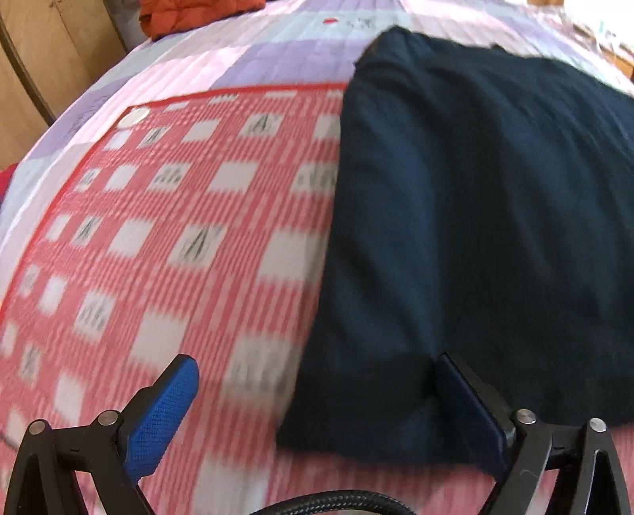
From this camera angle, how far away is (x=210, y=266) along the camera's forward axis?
0.160m

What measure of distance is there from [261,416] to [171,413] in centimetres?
5.1

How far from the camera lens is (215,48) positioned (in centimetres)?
35.4

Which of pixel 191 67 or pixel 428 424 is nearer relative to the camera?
pixel 428 424

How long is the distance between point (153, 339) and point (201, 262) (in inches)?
2.31

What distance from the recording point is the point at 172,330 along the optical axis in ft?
0.464

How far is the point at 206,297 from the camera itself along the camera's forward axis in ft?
0.494

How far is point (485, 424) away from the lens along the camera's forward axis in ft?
0.194

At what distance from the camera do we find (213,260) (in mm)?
162

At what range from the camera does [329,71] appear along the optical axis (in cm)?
26.4

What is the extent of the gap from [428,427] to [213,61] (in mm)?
501

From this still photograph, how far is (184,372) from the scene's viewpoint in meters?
0.097

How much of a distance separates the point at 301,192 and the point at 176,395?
0.147 metres

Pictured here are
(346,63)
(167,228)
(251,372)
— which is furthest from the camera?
(346,63)

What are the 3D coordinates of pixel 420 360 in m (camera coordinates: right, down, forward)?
(0.047, 0.042, 0.105)

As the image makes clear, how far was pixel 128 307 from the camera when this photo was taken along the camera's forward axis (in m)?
0.150

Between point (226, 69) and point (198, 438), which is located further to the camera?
point (226, 69)

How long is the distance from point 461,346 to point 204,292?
14.5 cm

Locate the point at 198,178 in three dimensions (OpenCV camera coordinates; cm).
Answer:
(-9.4, -7.1, 19.9)

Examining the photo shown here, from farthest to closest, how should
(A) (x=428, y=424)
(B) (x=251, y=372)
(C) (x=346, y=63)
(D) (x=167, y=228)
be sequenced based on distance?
(C) (x=346, y=63)
(D) (x=167, y=228)
(B) (x=251, y=372)
(A) (x=428, y=424)

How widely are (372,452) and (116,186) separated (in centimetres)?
30.0

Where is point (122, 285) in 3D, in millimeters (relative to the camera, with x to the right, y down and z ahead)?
(-137, 15, 158)

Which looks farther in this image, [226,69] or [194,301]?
[226,69]
